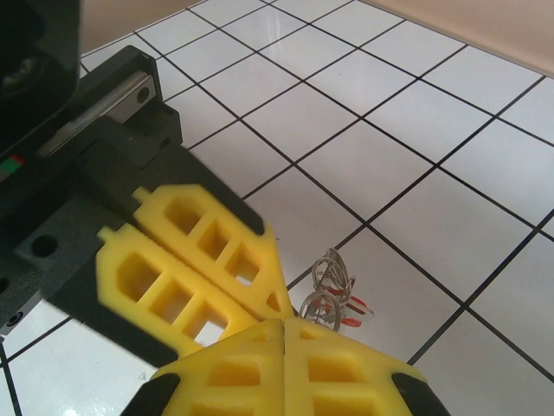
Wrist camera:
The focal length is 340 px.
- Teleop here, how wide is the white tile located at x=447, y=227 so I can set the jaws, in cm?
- 9 centimeters
